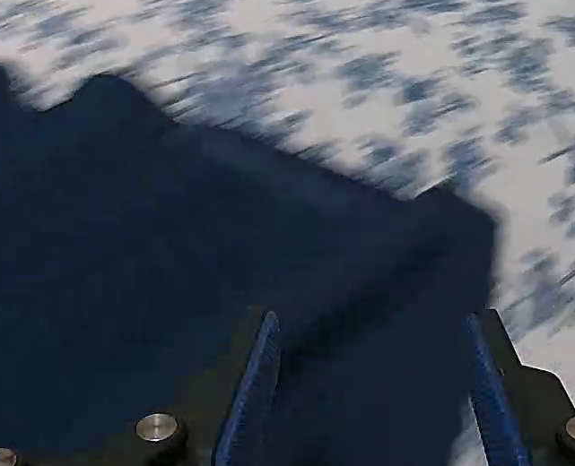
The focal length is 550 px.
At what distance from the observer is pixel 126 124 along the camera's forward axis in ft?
1.000

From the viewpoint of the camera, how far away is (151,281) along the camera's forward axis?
9.56 inches

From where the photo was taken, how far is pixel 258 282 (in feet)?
0.794

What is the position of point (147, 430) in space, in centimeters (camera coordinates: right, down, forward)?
(-2.3, 3.1, 8.3)

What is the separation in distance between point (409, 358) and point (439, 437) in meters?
0.036

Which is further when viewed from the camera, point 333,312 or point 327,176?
point 327,176

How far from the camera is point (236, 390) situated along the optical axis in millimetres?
95

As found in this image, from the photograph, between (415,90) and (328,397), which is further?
(415,90)

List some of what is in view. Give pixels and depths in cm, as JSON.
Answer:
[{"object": "flowered sheet", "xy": [421, 20], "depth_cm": 38.7}]

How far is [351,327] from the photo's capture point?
0.229 m

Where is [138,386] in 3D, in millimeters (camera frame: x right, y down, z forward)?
(-59, 60, 206)

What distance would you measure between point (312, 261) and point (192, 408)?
6.38 inches

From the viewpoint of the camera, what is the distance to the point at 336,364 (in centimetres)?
21.9

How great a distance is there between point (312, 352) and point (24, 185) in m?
0.178

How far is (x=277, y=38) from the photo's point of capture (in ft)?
1.222

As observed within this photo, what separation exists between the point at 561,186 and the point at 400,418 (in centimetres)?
17.5

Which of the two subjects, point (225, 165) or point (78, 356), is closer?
point (78, 356)

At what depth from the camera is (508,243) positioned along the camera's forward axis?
273 mm
